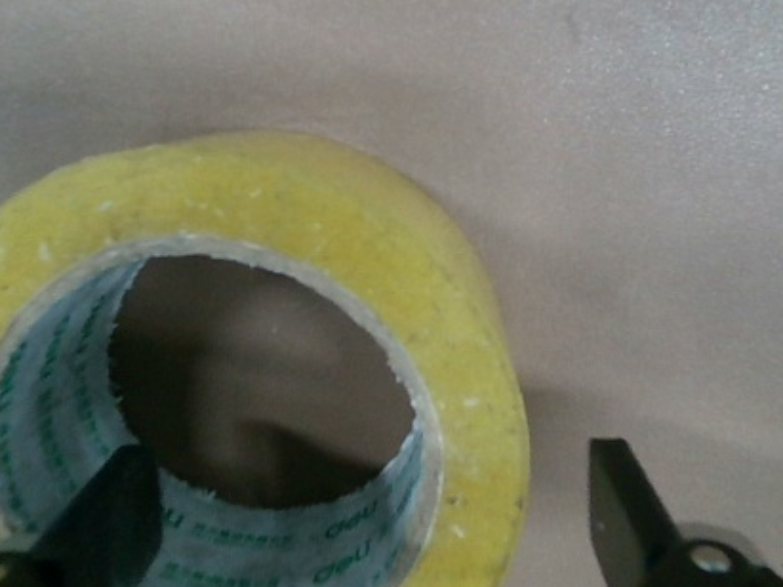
> How much left-right adjustment before the fingers are lined up with the tape?
(A) 63 mm right
(B) 63 mm left
(B) 63 mm left
> the depth at the tape?
(A) 129 mm
(B) 82 mm
(C) 53 mm
(D) 34 mm
(A) 129 mm
> For the tape, give the up-or-down offset from the gripper's boresight in the wrist image.
(A) 24 mm down
(B) 24 mm up
(B) 24 mm up
